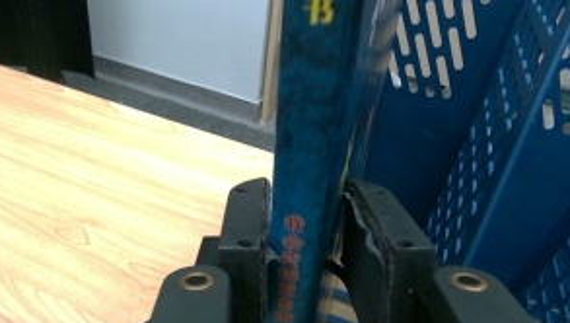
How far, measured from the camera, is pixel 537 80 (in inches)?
6.26

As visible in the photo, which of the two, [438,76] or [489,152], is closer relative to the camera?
[489,152]

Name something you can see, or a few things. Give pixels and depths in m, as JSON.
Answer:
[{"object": "thin dark-blue hardback book", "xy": [316, 100], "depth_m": 0.066}]

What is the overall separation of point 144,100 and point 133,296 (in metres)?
1.525

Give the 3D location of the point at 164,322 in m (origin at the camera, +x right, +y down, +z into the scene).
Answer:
(-0.017, 0.023, 0.058)

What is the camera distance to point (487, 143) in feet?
0.669

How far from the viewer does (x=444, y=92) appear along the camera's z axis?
0.889 feet

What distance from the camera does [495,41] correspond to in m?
0.247

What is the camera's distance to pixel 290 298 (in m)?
0.083

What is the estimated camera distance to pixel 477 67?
257 mm

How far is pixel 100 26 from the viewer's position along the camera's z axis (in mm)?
1707

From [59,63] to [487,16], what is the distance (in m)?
1.600

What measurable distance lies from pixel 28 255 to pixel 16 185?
86mm

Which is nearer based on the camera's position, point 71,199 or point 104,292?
point 104,292

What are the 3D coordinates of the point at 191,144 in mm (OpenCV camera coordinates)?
(-97, -17, 436)

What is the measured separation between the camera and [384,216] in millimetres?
87

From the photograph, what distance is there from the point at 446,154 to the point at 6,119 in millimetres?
421

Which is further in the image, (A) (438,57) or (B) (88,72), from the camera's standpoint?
(B) (88,72)
